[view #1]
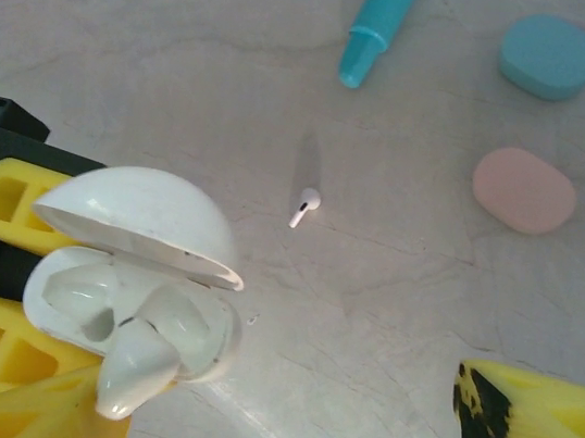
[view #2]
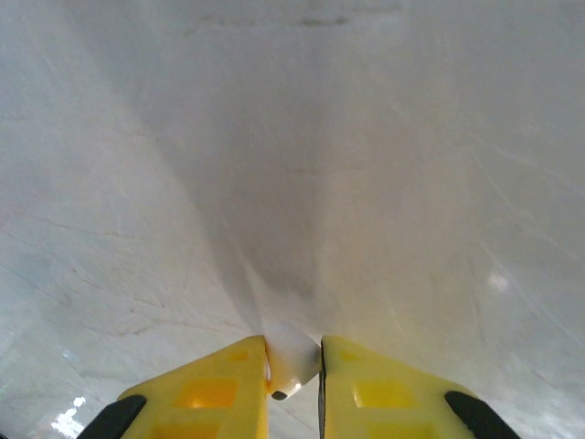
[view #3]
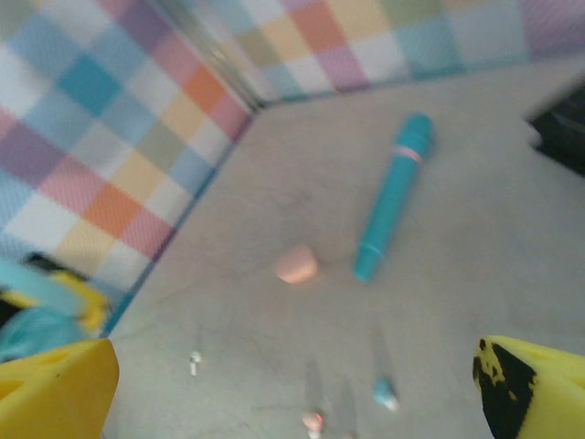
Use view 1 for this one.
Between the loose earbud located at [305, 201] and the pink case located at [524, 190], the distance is 5.6 inches.
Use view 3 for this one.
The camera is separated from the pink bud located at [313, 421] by 14.0 inches.
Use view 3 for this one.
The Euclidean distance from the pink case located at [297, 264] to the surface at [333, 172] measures 7.1 inches.
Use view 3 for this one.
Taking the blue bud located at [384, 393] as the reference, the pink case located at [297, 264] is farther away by 5.6 inches.
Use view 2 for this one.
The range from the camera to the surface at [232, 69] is 2.7 inches.
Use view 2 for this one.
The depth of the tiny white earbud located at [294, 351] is 3.3 inches.
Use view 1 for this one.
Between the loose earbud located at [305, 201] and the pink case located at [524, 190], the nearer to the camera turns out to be the pink case.
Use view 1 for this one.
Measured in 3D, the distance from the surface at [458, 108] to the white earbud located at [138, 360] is 11.4 inches.
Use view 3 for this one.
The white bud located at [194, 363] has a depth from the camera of 20.3 inches.
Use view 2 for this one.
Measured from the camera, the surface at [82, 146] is 3.7 inches away.
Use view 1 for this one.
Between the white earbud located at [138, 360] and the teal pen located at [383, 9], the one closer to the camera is the white earbud.
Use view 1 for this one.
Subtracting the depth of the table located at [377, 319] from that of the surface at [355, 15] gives 2.2 inches.
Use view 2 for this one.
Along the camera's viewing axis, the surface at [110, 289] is 4.9 inches out.
